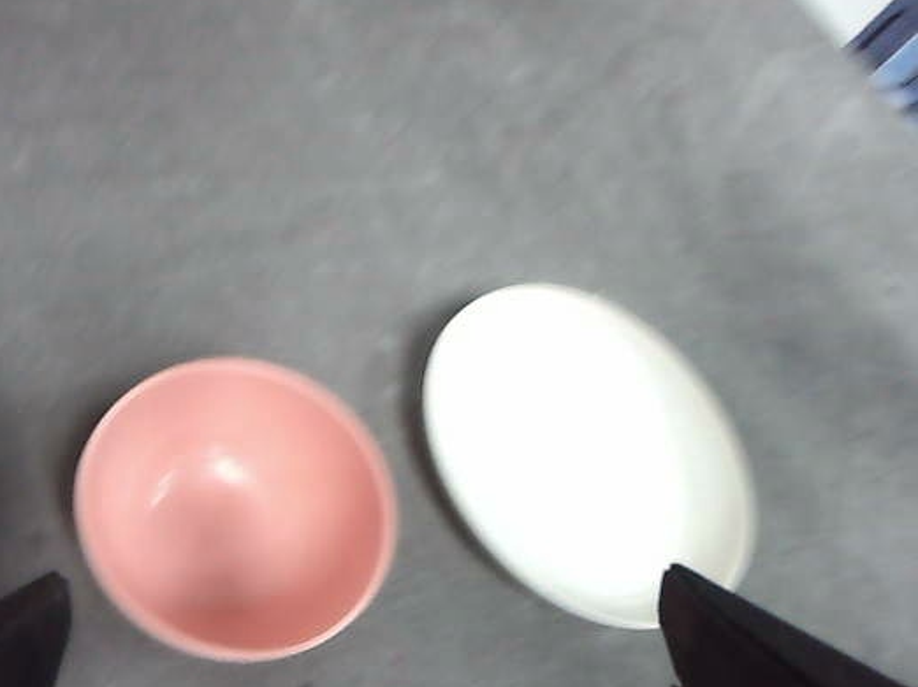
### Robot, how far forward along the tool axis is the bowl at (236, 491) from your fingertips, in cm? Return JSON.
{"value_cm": 20.8}

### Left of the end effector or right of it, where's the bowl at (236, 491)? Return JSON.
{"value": "left"}

